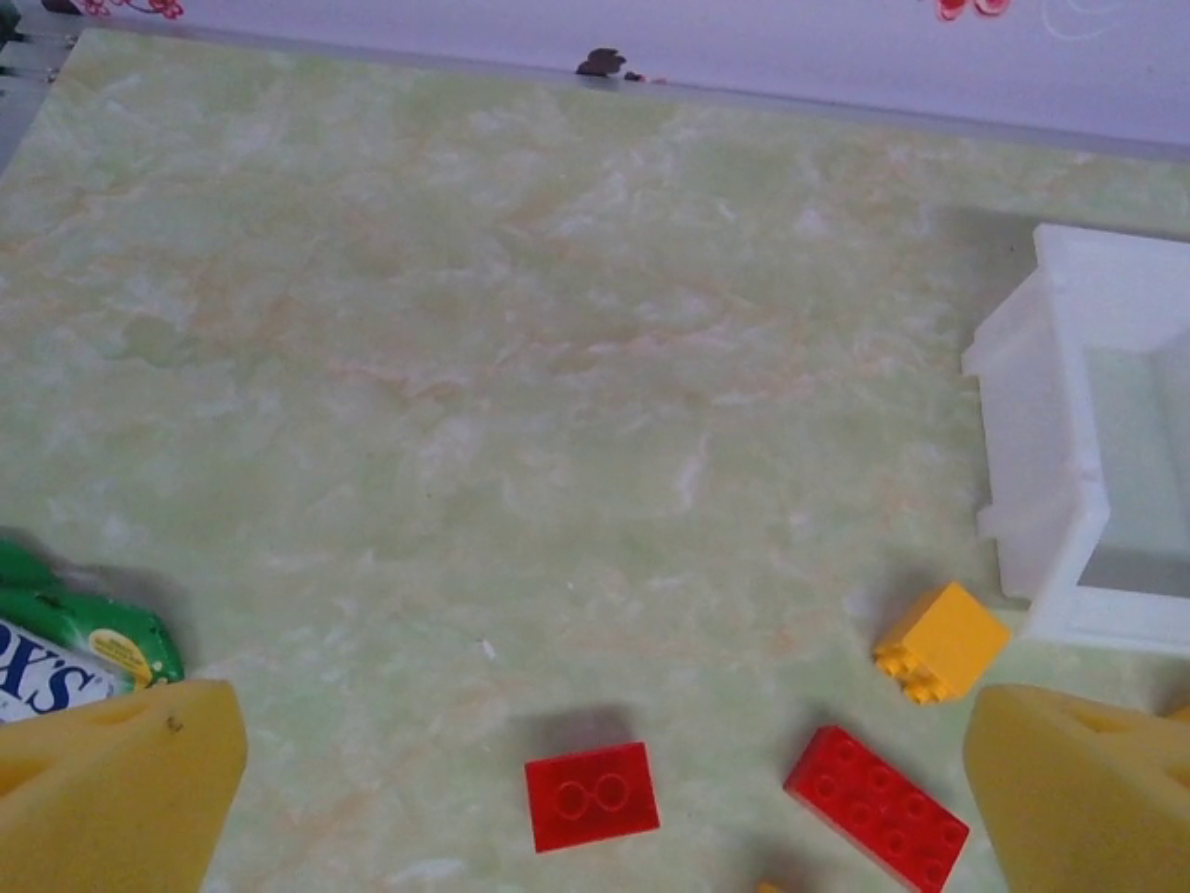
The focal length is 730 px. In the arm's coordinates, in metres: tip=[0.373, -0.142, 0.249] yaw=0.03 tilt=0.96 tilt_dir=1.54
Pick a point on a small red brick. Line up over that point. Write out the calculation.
Small red brick: pixel (592, 795)
Where the gripper would land: (556, 752)
Error right in the image: about 0.014 m
Error up in the image: about -0.014 m
Image right, in the arm's axes = (cos(yaw), sin(yaw)) = (cos(0.03), sin(0.03)) = (1.000, 0.030)
Image up, in the arm's axes = (-sin(yaw), cos(yaw)) = (-0.030, 1.000)
Move = error right * image right + error up * image up = 0.014 * (1.000, 0.030) + (-0.014) * (-0.030, 1.000) = (0.014, -0.014) m
Target = tip + move = (0.373, -0.142) + (0.014, -0.014) = (0.387, -0.156) m
Length of the move = sqrt(0.014^2 + (-0.014)^2) = 0.01980 m
Lined up to begin with (within 0.02 m)? 0.01980 < 0.02, so yes
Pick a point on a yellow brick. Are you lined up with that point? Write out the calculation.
Yellow brick: pixel (943, 642)
Where the gripper would land: (556, 752)
Error right in the image: about 0.158 m
Error up in the image: about 0.044 m
Image right, in the arm's axes = (cos(yaw), sin(yaw)) = (cos(0.03), sin(0.03)) = (1.000, 0.030)
Image up, in the arm's axes = (-sin(yaw), cos(yaw)) = (-0.030, 1.000)
Move = error right * image right + error up * image up = 0.158 * (1.000, 0.030) + 0.044 * (-0.030, 1.000) = (0.157, 0.049) m
Target = tip + move = (0.373, -0.142) + (0.157, 0.049) = (0.530, -0.093) m
Length of the move = sqrt(0.157^2 + 0.049^2) = 0.164 m
Lined up (within 0.02 m)? 0.164 >= 0.02, so no
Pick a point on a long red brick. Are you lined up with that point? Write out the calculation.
Long red brick: pixel (874, 806)
Where the gripper would land: (556, 752)
Error right in the image: about 0.126 m
Error up in the image: about -0.018 m
Image right, in the arm's axes = (cos(yaw), sin(yaw)) = (cos(0.03), sin(0.03)) = (1.000, 0.030)
Image up, in the arm's axes = (-sin(yaw), cos(yaw)) = (-0.030, 1.000)
Move = error right * image right + error up * image up = 0.126 * (1.000, 0.030) + (-0.018) * (-0.030, 1.000) = (0.127, -0.014) m
Target = tip + move = (0.373, -0.142) + (0.127, -0.014) = (0.500, -0.156) m
Length of the move = sqrt(0.127^2 + (-0.014)^2) = 0.128 m
Lined up (within 0.02 m)? 0.128 >= 0.02, so no
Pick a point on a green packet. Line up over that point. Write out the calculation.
Green packet: pixel (75, 642)
Where the gripper would land: (556, 752)
Error right in the image: about -0.200 m
Error up in the image: about 0.038 m
Image right, in the arm's axes = (cos(yaw), sin(yaw)) = (cos(0.03), sin(0.03)) = (1.000, 0.030)
Image up, in the arm's axes = (-sin(yaw), cos(yaw)) = (-0.030, 1.000)
Move = error right * image right + error up * image up = -0.200 * (1.000, 0.030) + 0.038 * (-0.030, 1.000) = (-0.201, 0.032) m
Target = tip + move = (0.373, -0.142) + (-0.201, 0.032) = (0.172, -0.110) m
Length of the move = sqrt((-0.201)^2 + 0.032^2) = 0.204 m
Lined up to begin with (within 0.02 m)? 0.204 >= 0.02, so no
